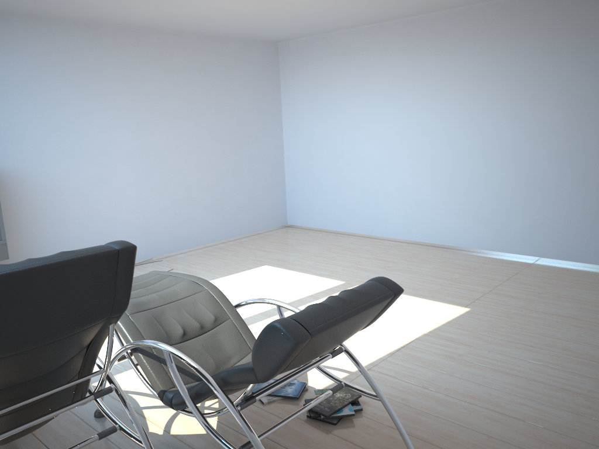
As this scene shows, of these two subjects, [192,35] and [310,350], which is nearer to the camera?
[310,350]

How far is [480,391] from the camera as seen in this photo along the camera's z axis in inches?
127

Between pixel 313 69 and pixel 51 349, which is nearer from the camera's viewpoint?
pixel 51 349

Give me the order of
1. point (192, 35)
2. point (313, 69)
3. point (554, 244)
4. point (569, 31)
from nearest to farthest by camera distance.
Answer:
point (569, 31) → point (554, 244) → point (192, 35) → point (313, 69)

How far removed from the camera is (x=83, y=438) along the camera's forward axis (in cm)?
291

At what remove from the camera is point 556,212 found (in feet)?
19.0

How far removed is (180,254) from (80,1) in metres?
3.34

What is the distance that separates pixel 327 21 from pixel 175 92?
2170 millimetres

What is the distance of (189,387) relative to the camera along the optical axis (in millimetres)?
2690

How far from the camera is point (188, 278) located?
3.41 meters

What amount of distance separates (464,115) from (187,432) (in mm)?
4949

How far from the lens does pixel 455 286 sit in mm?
5228

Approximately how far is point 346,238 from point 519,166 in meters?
2.61

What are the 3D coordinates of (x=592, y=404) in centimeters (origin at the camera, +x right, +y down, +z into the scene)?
(170, 105, 301)

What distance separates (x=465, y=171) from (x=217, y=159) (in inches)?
134

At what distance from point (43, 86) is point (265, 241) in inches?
138

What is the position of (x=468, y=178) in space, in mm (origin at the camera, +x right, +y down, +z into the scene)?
(2086, -573, 6390)

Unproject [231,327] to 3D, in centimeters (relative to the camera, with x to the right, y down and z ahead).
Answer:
(-41, 62, 314)

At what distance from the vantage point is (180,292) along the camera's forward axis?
10.6 feet

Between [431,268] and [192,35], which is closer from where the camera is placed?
[431,268]

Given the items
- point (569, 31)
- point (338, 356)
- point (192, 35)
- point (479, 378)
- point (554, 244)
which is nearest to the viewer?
point (479, 378)

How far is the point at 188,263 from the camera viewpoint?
21.6 ft

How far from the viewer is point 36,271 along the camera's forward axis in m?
1.77
